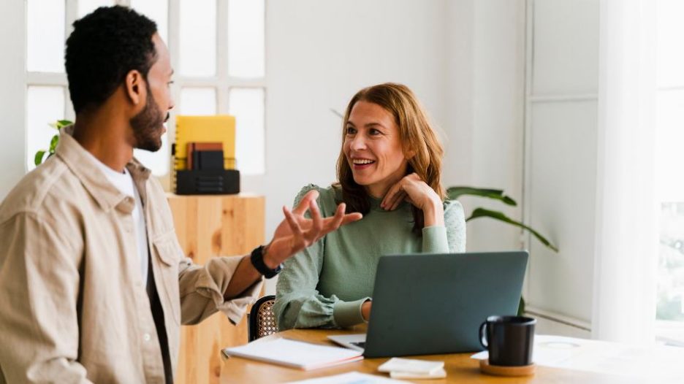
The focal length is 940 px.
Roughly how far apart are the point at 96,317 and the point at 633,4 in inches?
97.9

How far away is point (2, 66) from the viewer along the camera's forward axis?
13.5 feet

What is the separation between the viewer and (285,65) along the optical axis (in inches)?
177

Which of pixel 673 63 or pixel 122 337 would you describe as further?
pixel 673 63

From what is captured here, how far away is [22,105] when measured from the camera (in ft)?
13.6

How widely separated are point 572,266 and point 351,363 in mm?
2512

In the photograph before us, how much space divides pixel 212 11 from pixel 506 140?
1.57 meters

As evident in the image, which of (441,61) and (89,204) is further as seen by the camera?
(441,61)

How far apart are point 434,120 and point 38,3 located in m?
1.97

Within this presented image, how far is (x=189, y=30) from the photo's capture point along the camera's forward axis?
4.40 meters

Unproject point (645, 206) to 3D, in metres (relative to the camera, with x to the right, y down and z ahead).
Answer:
(1.13, 0.06, 3.51)

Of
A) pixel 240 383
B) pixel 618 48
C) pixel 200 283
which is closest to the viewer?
pixel 240 383

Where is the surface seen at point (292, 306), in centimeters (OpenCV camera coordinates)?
(-13, 29, 238)

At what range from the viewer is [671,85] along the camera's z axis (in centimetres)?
362

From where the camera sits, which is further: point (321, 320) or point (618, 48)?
point (618, 48)

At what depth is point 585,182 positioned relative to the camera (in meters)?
4.12

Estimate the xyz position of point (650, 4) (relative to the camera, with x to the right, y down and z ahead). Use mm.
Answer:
(1135, -691, 3457)

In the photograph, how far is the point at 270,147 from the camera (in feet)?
14.7

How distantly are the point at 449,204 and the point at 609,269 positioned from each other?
3.65 ft

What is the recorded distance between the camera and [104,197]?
1.87 metres

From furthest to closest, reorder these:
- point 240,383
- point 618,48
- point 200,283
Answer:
1. point 618,48
2. point 200,283
3. point 240,383

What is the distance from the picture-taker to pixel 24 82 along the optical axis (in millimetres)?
4152

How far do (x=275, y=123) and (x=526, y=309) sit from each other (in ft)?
4.99
